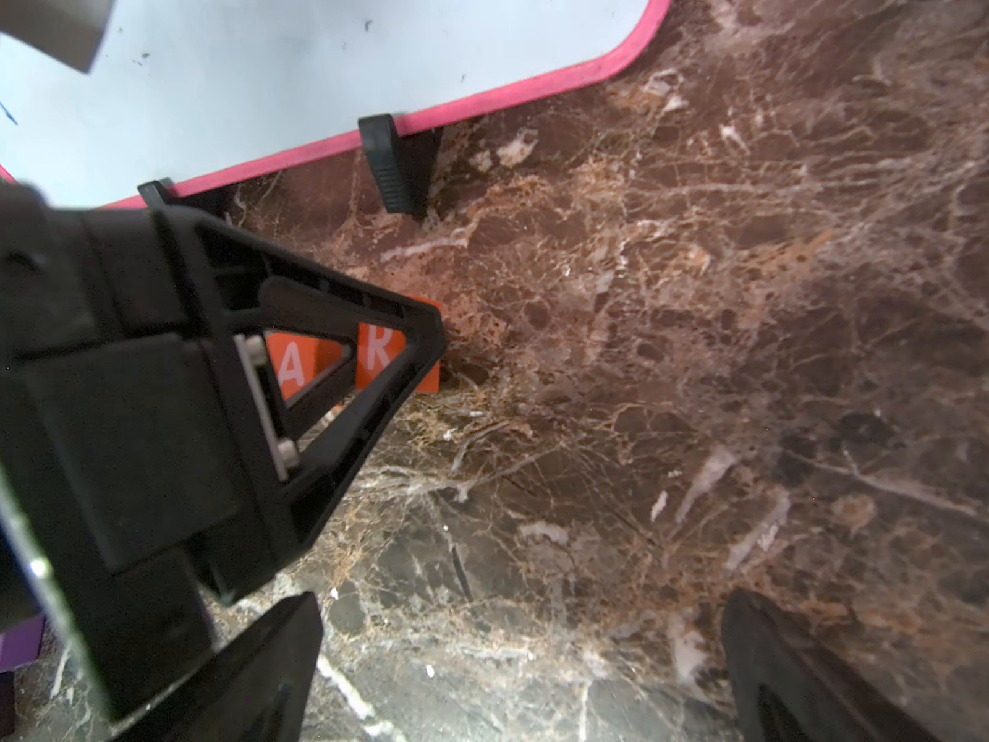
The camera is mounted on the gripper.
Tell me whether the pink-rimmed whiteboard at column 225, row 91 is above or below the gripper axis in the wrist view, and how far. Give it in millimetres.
In the gripper's frame, the pink-rimmed whiteboard sits relative to its pointing line, up or down, at 110mm up.
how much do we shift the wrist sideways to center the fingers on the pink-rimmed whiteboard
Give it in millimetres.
The side offset from the fingertips to the pink-rimmed whiteboard works out to 117mm to the left.
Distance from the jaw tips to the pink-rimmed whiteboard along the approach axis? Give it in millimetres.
Measured along the approach axis, the fingertips are short of the pink-rimmed whiteboard by 134mm.
